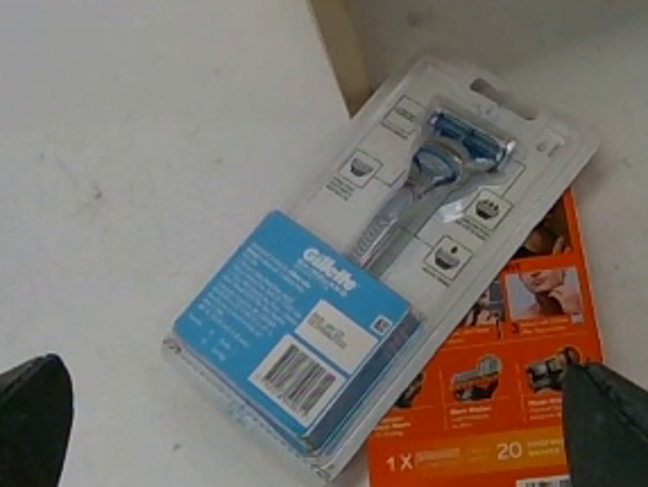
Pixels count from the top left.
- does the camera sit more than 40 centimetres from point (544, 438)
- No
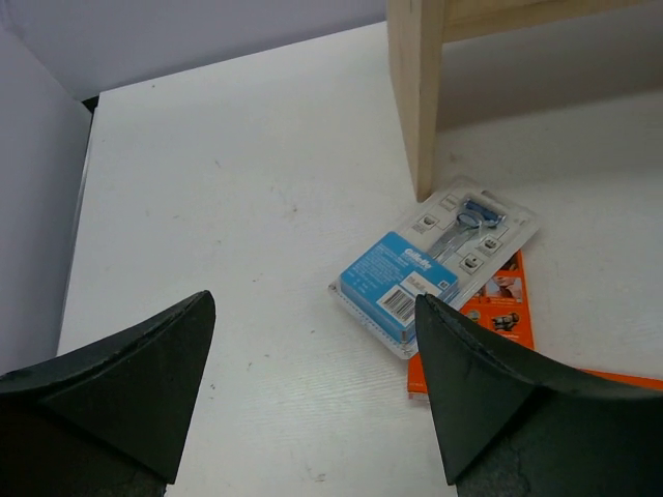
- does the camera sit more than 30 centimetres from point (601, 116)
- Yes
